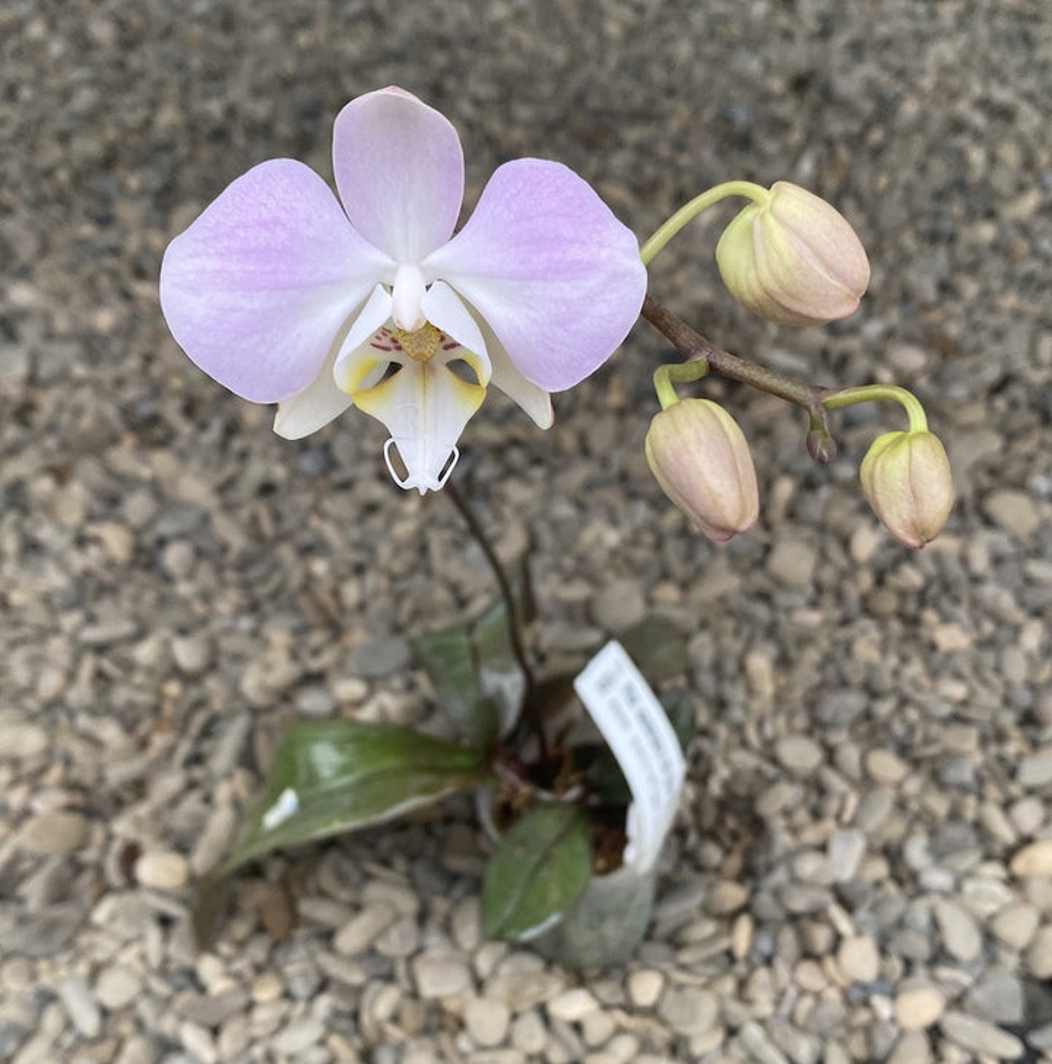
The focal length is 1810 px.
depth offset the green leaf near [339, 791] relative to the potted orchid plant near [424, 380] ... 89 mm
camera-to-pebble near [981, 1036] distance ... 476 mm
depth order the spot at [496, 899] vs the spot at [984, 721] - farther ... The spot at [984, 721]
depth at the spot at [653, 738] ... 438 mm
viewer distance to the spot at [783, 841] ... 522 mm
